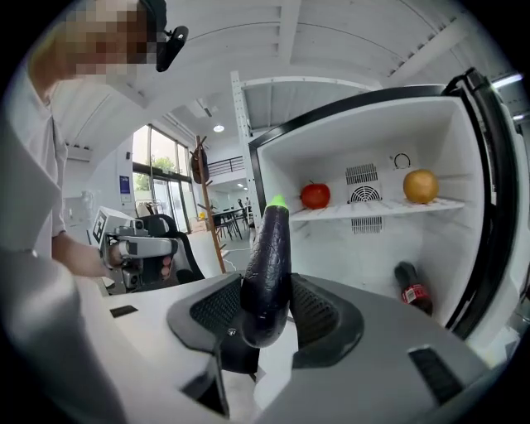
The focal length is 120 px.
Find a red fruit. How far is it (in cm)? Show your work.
Pixel: (315, 195)
Edge pixels: (300, 196), (330, 196)
Apparent size = 330 - 300 = 30 px
True size ≈ 8.2 cm
Depth = focal length * true size / apparent size = 120 * 8.2 / 30 = 32.8 cm
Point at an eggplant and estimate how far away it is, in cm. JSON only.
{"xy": [269, 257], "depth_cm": 10.7}
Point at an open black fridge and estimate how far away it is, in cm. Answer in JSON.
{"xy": [373, 248], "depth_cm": 29.3}
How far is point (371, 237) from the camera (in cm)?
29.6
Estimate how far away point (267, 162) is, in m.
0.247
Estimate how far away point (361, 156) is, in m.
0.276
